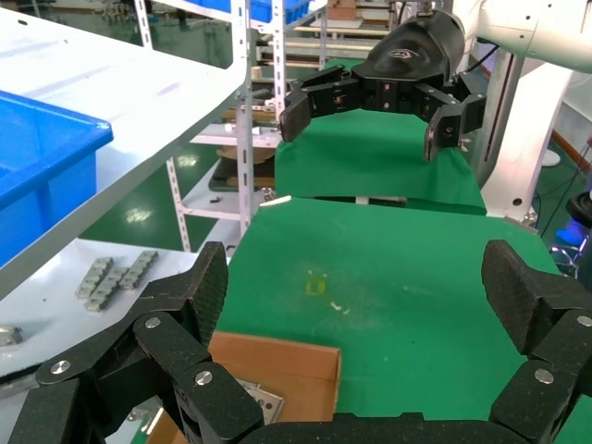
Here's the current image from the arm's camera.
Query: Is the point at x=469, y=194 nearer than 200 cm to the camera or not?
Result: Yes
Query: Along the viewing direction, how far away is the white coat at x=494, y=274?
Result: White coat not found
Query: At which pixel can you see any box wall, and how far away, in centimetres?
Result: x=274, y=365, 52.9 cm
